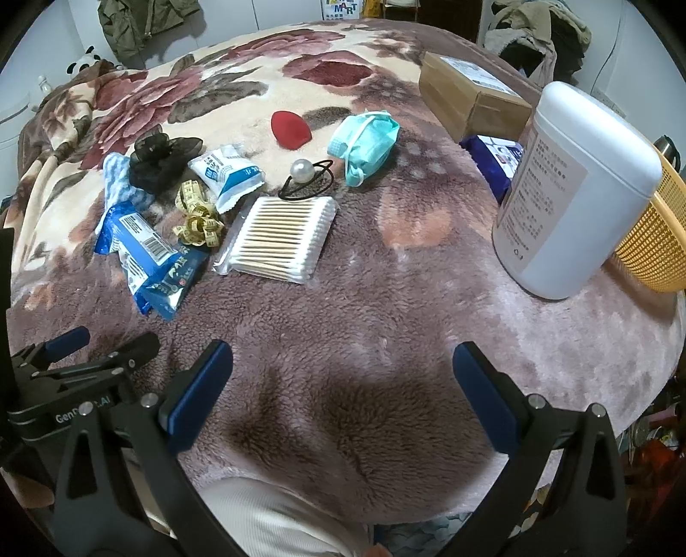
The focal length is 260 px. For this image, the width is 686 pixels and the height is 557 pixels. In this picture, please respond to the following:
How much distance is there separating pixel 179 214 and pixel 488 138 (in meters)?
0.35

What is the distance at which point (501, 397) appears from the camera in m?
0.07

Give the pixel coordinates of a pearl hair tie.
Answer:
[307, 176]

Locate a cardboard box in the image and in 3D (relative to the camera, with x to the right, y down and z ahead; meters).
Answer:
(467, 97), at (0.141, -0.193, 0.215)

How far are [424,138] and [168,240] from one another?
291 millimetres

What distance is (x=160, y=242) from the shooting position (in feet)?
0.64

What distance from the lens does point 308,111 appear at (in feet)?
0.97

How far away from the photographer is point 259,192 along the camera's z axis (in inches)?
9.34

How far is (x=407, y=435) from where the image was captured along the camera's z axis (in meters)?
0.13

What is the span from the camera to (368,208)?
0.22m

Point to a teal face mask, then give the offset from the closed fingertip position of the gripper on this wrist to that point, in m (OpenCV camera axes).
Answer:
[367, 144], offset (0.021, -0.139, 0.061)

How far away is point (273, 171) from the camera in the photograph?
0.832 feet

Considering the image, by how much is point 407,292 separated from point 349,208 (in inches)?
3.49

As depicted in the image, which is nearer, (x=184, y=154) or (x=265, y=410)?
(x=265, y=410)

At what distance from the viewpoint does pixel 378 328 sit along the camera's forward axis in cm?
16.5

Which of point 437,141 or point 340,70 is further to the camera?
point 340,70

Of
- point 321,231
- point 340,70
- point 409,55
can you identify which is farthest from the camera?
point 409,55

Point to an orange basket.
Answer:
(656,240)

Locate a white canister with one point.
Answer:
[570,189]

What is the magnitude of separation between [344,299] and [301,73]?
0.43 m

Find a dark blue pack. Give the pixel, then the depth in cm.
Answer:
[497, 163], 21.4 cm

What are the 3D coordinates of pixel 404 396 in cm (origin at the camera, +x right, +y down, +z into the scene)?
(3.8, 7.3, 14.1)

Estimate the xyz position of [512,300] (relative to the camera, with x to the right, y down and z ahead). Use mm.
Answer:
(127, 20, 163)
